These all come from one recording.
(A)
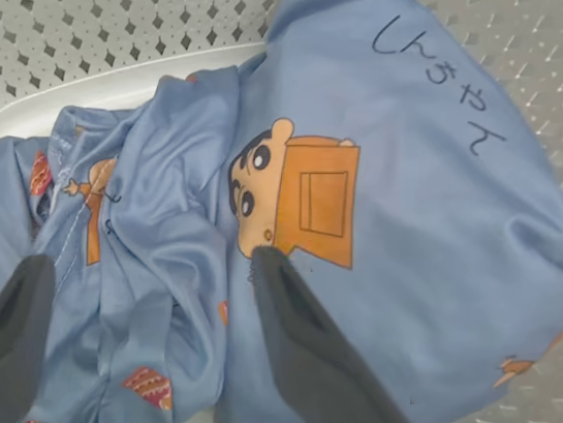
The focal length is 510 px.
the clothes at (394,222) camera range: 17.6 centimetres.
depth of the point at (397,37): 20.0 centimetres.
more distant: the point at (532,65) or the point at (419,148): The point at (532,65).
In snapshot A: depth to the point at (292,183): 18.2 centimetres.
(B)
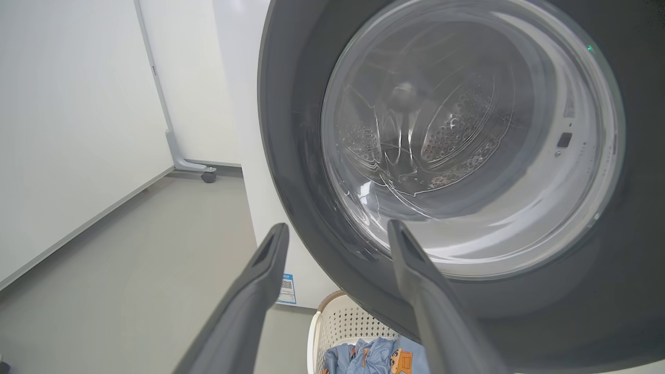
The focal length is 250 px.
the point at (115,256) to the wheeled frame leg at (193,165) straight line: 53.5 centimetres.
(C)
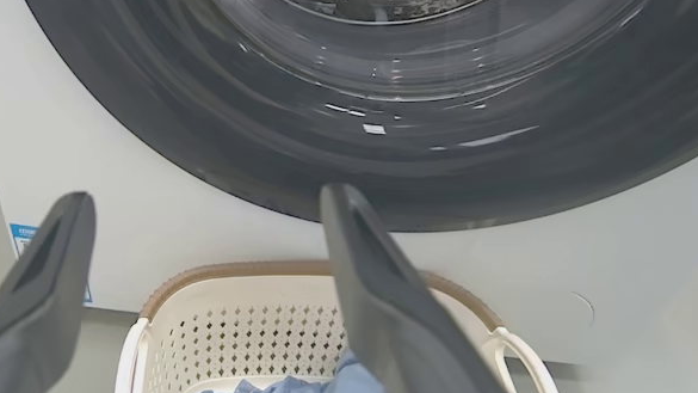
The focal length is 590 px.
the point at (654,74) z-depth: 39.6 centimetres.
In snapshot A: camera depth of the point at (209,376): 16.9 centimetres.
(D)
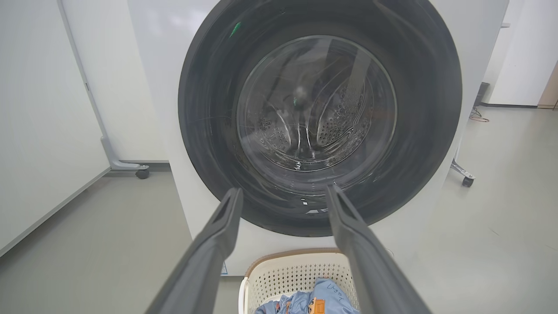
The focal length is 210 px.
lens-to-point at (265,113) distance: 43.0 centimetres.
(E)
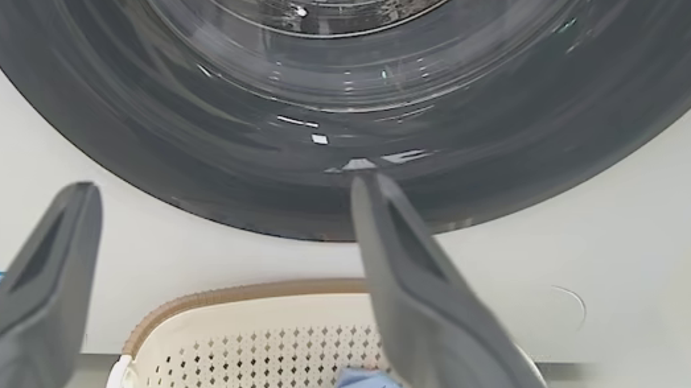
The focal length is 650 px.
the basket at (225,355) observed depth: 56.0 centimetres.
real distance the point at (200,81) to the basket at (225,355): 25.3 centimetres.
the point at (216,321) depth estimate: 53.8 centimetres.
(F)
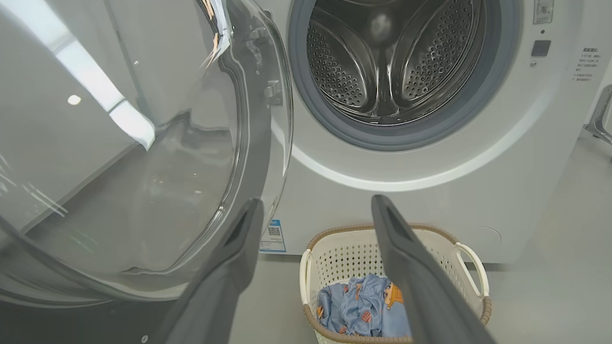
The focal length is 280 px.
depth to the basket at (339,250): 58.6 centimetres.
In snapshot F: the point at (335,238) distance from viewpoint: 57.3 centimetres.
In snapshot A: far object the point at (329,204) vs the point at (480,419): The point at (480,419).
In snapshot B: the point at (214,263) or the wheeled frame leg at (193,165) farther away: The wheeled frame leg at (193,165).
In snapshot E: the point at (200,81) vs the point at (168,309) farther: The point at (168,309).
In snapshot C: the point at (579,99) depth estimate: 40.9 centimetres.
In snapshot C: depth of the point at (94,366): 54.3 centimetres.
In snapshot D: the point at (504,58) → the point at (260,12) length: 356.0 centimetres.
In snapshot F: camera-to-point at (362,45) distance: 67.2 centimetres.
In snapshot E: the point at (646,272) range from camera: 61.2 centimetres.
